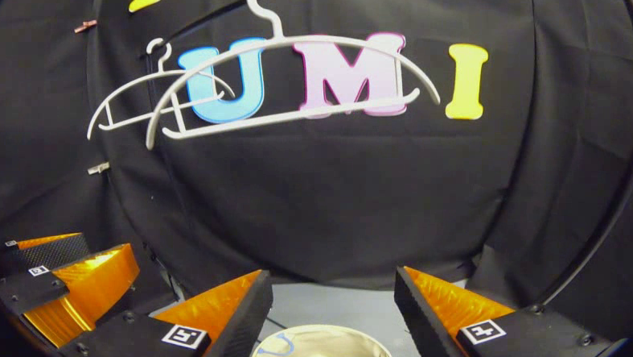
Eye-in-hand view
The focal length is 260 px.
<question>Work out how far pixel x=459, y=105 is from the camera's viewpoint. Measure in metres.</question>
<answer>Approximately 0.774 m.</answer>
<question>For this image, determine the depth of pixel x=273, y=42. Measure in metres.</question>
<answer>Roughly 0.242 m from the viewpoint.</answer>
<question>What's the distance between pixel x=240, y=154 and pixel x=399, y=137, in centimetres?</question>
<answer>~55.9 cm</answer>
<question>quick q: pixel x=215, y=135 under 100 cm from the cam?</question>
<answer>Yes.</answer>
